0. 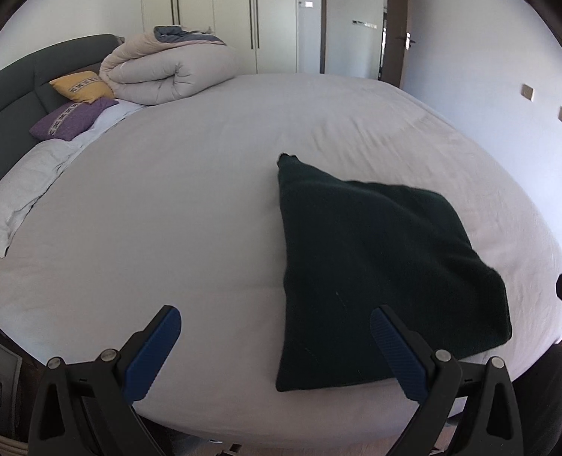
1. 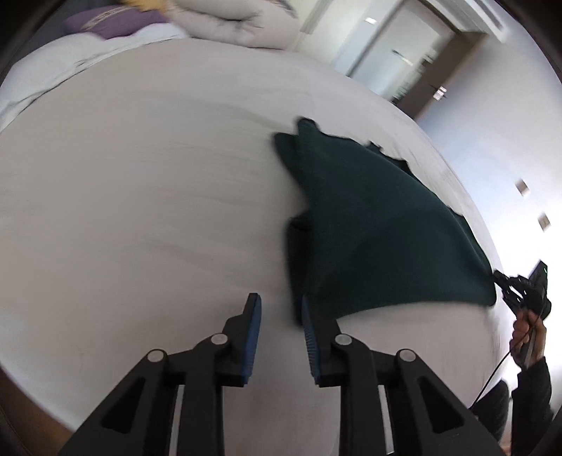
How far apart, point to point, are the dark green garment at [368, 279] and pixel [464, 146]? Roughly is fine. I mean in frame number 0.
0.63 meters
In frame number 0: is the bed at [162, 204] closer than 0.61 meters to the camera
yep
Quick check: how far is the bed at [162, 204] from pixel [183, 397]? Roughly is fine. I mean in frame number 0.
0.27 meters
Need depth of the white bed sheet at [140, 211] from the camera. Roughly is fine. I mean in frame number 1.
0.13 meters
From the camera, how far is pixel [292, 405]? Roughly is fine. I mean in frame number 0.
0.15 meters
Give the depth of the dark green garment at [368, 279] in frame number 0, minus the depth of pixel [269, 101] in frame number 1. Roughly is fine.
-0.12 meters
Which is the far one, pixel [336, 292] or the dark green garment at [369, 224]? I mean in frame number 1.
the dark green garment at [369, 224]
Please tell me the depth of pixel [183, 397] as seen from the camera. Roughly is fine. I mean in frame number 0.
0.14 meters
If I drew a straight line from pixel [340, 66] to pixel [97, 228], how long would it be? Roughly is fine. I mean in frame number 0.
3.29 meters
